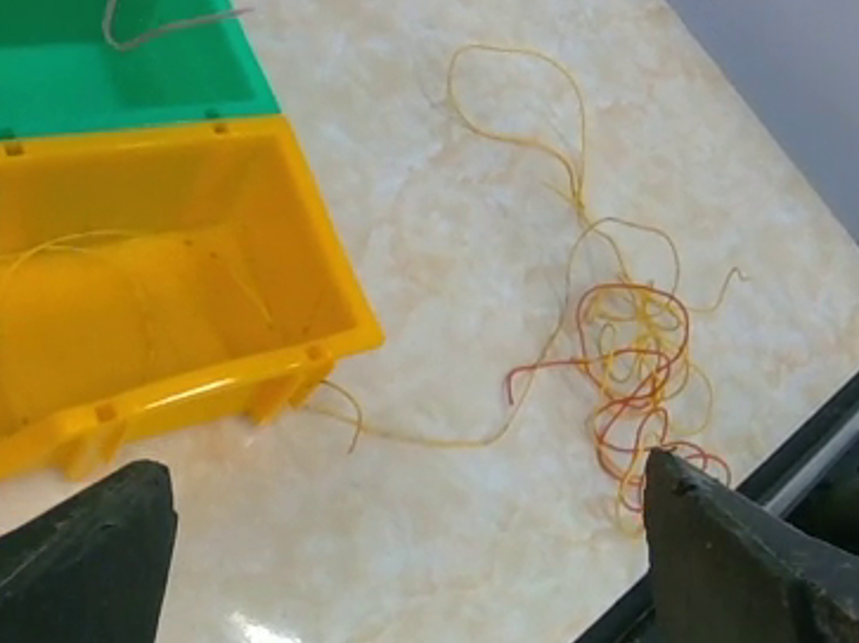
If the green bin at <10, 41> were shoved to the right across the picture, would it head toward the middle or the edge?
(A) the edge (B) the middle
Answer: B
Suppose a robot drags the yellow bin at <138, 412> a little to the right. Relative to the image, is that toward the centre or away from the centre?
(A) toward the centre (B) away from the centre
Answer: A
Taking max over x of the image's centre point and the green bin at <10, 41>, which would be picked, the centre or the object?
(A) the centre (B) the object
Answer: A
